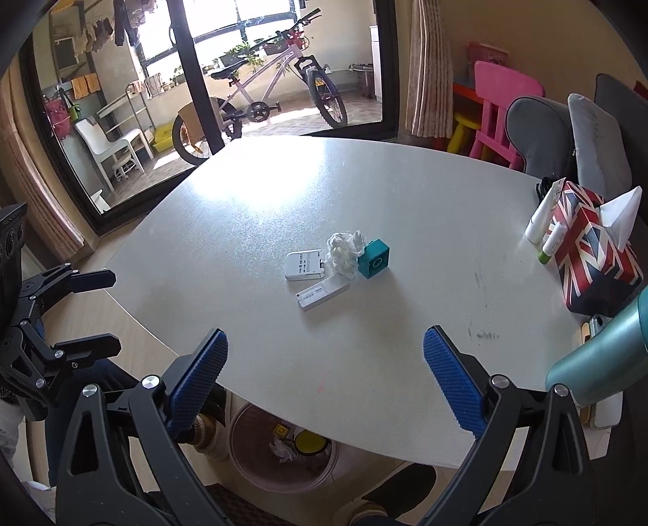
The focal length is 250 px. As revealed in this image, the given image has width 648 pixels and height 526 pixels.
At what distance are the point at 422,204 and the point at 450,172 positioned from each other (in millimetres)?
125

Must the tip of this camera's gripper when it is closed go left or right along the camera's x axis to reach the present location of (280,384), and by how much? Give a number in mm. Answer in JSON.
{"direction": "left", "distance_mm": 43}

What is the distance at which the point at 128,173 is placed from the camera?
1.979 metres

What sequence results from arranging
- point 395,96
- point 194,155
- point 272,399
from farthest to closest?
point 194,155 → point 395,96 → point 272,399

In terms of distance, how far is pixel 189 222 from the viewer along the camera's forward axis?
1.320 feet

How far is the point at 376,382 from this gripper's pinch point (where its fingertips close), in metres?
0.115

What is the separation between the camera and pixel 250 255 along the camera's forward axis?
12.86 inches

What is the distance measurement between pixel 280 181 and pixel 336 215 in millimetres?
151

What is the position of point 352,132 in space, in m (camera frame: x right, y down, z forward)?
(0.174, -0.815, 1.413)

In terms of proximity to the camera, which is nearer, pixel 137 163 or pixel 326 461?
pixel 326 461

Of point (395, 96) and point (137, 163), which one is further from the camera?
point (137, 163)

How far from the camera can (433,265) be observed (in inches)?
10.95

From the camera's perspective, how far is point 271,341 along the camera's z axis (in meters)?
0.245

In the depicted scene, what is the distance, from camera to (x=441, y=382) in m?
0.088

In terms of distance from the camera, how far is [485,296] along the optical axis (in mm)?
241

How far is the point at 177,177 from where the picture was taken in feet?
4.190

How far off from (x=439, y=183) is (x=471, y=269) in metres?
0.185

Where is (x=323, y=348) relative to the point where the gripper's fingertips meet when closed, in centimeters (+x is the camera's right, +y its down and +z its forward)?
(-0.2, 4.8, 10.5)

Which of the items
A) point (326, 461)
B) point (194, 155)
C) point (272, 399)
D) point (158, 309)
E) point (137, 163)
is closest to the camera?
point (272, 399)

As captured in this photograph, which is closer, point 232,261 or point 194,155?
point 232,261

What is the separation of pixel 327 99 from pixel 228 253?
61.60 inches

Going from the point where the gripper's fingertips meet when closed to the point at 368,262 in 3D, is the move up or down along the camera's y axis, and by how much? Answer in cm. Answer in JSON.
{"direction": "up", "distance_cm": 3.6}

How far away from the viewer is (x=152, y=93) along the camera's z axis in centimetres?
185.9

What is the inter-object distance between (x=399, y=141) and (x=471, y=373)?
5.479ft

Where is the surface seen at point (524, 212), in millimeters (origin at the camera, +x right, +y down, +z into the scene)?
(339, -85, 316)

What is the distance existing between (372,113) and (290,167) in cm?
180.6

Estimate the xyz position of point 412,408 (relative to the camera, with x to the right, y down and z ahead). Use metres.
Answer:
(0.078, 0.130, 0.184)
